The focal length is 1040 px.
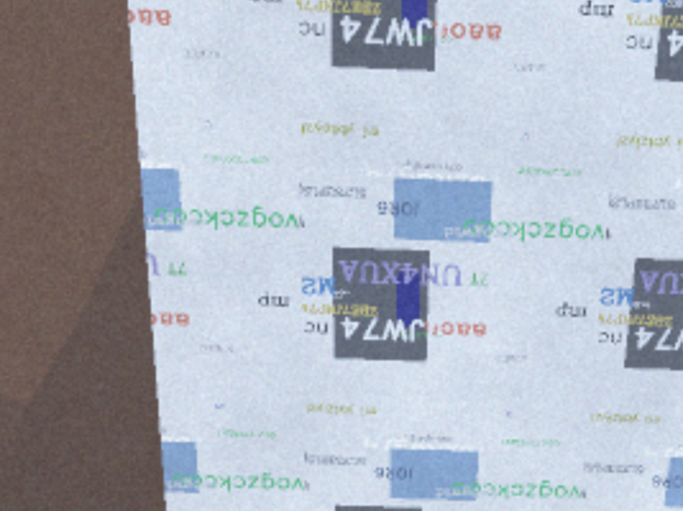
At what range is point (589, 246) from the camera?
23.8 centimetres

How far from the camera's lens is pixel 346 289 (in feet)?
0.816

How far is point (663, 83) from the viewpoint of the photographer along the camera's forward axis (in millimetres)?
223

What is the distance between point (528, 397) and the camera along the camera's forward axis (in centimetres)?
25.4

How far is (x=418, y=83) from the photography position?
22.9 centimetres

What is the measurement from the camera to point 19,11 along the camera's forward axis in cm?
23.5
